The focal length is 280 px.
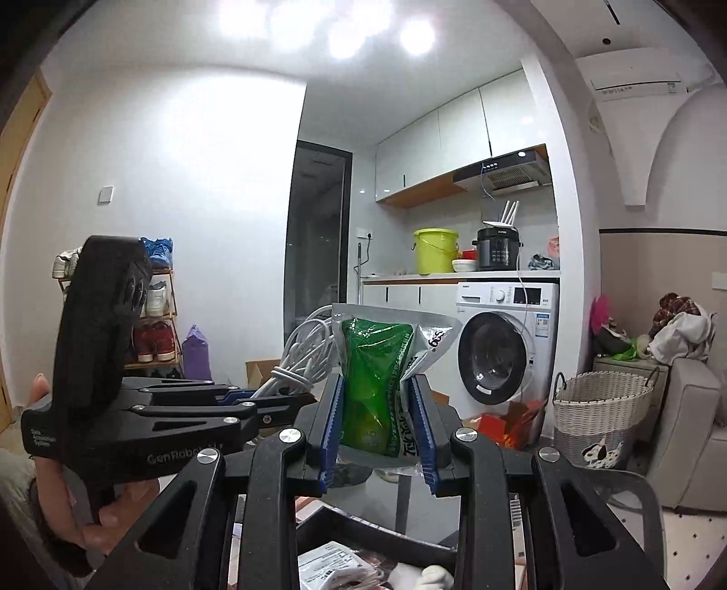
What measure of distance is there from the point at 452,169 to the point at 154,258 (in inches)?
76.16

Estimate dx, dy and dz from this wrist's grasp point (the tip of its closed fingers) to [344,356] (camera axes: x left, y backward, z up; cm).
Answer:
(1.6, -0.3, 1.7)

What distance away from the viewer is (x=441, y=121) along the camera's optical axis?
181.2cm

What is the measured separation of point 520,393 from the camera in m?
1.191

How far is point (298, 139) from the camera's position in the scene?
2146mm

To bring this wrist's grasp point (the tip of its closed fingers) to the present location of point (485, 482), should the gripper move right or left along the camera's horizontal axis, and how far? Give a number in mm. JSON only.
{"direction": "right", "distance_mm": 26}

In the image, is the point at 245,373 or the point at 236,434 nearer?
the point at 236,434

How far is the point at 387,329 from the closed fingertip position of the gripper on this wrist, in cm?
3.1

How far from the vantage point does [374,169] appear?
8.512ft

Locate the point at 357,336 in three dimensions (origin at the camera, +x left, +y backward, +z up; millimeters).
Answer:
(9, -132, -10)

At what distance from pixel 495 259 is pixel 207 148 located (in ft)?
5.933

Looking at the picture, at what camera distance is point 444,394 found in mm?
1762

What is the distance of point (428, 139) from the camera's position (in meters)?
1.955

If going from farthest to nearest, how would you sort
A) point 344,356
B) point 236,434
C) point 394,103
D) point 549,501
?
point 394,103 → point 344,356 → point 236,434 → point 549,501

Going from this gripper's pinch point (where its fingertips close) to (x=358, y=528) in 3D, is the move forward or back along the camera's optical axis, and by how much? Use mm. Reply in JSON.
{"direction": "forward", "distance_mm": 104}

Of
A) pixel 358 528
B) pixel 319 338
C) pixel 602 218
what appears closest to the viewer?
pixel 319 338

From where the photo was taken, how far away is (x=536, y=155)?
1.269m

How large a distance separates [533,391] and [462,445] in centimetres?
135.2

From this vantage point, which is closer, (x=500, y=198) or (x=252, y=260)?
(x=252, y=260)

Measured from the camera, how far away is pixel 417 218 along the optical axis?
8.779 ft

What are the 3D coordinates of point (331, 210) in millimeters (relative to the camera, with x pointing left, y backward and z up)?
(410, -2453, 975)

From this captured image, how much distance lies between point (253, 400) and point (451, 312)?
163.3cm

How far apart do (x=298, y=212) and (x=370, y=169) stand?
894 mm

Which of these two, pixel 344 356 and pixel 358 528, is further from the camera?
pixel 358 528

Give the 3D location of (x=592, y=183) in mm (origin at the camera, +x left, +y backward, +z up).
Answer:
(-1332, -1184, 815)

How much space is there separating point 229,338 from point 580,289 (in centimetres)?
180.0

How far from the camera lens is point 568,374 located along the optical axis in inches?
40.96
